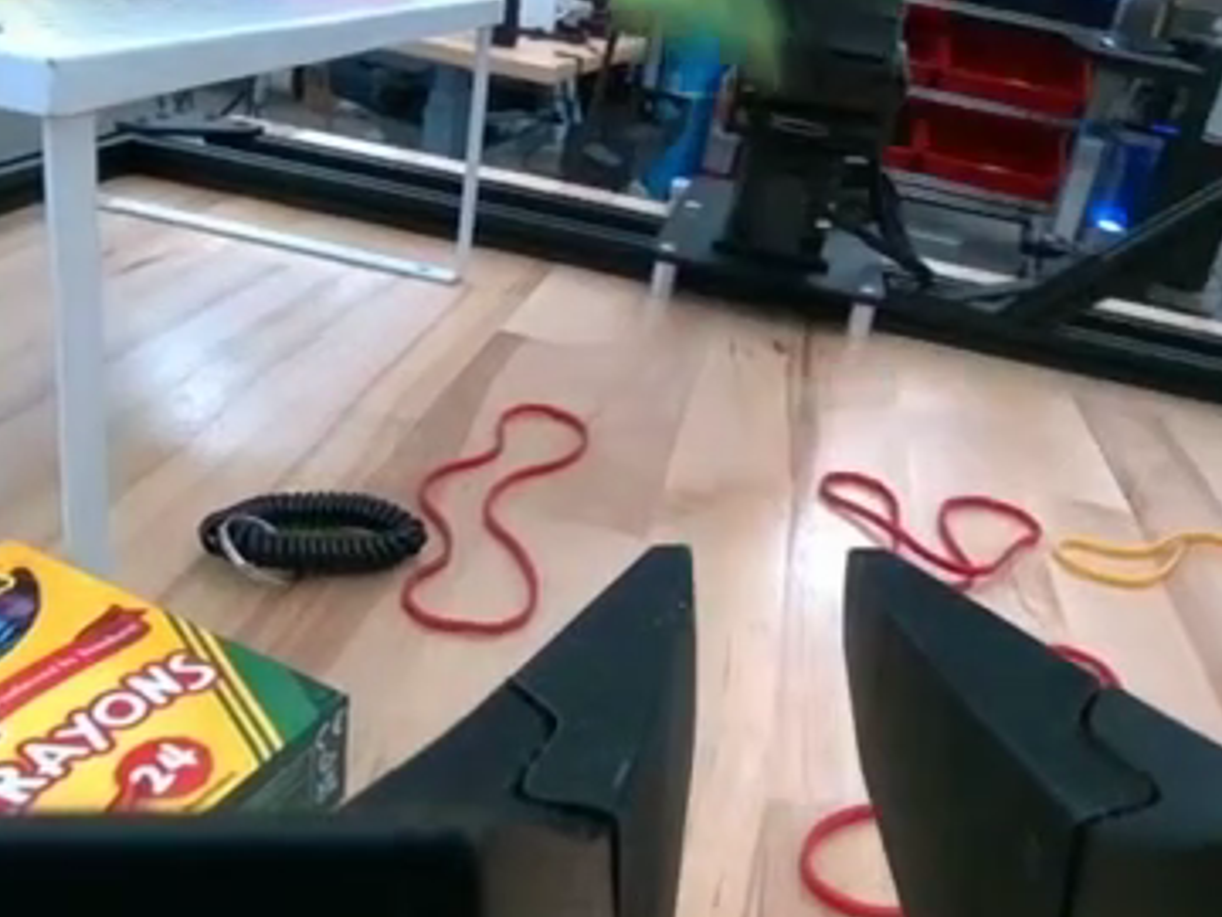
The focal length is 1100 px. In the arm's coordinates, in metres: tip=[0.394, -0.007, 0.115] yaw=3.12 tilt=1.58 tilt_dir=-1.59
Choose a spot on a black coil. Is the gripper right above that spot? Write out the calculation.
Black coil: pixel (317, 531)
Going straight down, the gripper lands: below the picture
Gap right in the picture ≈ -0.097 m
Gap up in the picture ≈ 0.185 m
Picture right, in the arm's axes = (cos(yaw), sin(yaw)) = (cos(3.12), sin(3.12)) = (-1.000, 0.022)
Picture up, in the arm's axes = (-sin(yaw), cos(yaw)) = (-0.022, -1.000)
Move = gap right × picture right + gap up × picture up = -0.097 × (-1.000, 0.022) + 0.185 × (-0.022, -1.000) = (0.093, -0.187) m
New position = tip + move = (0.394, -0.007) + (0.093, -0.187) = (0.487, -0.194) m
Distance to move = √(0.093² + (-0.187)²) = 0.209 m
Lined up (within 0.02 m)? 0.209 ≥ 0.02, so no
